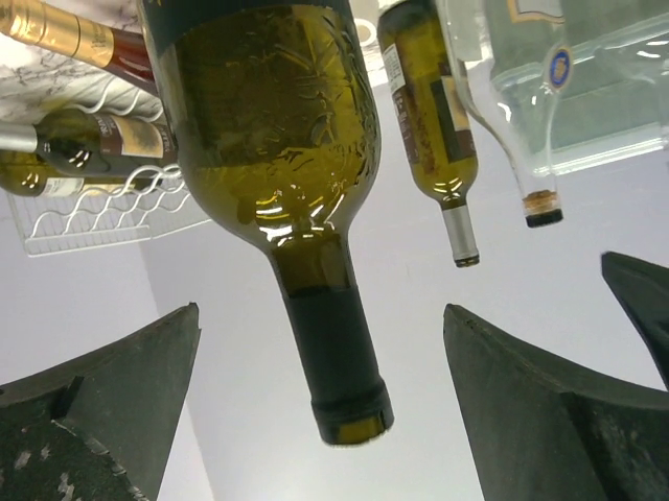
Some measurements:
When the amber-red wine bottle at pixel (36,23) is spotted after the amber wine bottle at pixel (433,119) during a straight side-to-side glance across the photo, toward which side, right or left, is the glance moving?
Left.
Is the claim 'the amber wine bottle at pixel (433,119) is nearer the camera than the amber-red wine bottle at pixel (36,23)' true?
No.
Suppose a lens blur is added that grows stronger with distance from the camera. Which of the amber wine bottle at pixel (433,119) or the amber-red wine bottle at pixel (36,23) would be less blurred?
The amber-red wine bottle.
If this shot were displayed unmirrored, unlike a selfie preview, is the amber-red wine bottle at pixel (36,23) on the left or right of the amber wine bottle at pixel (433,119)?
Left.
